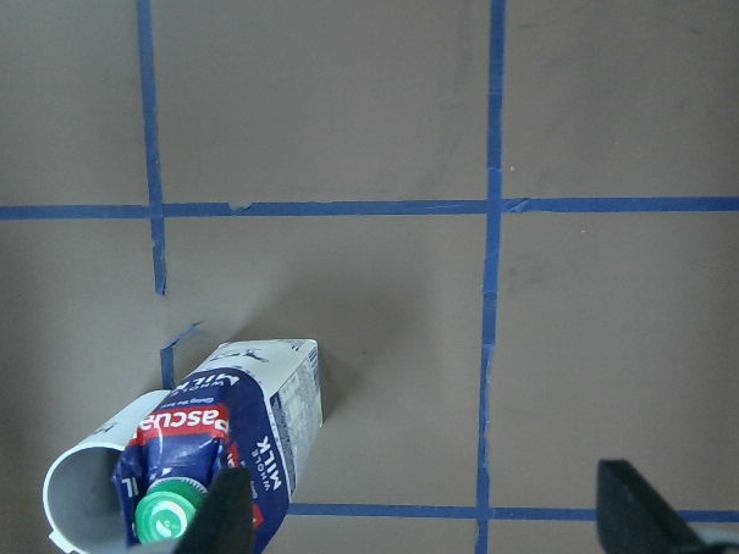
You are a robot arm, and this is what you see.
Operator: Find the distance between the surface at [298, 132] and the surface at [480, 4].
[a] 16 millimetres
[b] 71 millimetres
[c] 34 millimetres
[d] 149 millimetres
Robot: [d] 149 millimetres
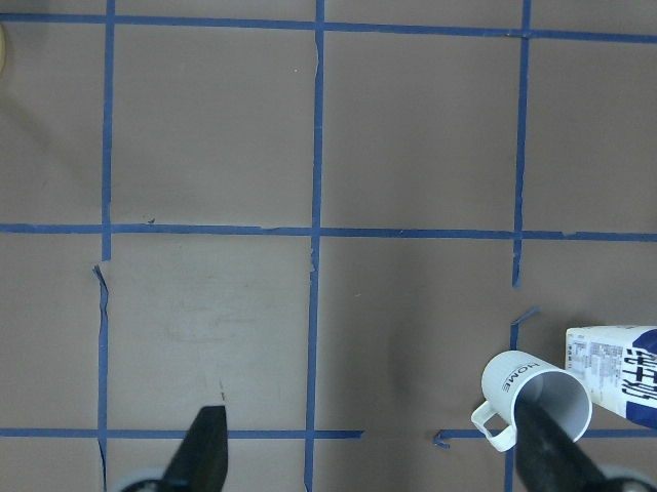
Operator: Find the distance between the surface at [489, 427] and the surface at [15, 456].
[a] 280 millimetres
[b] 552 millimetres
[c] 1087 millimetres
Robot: [b] 552 millimetres
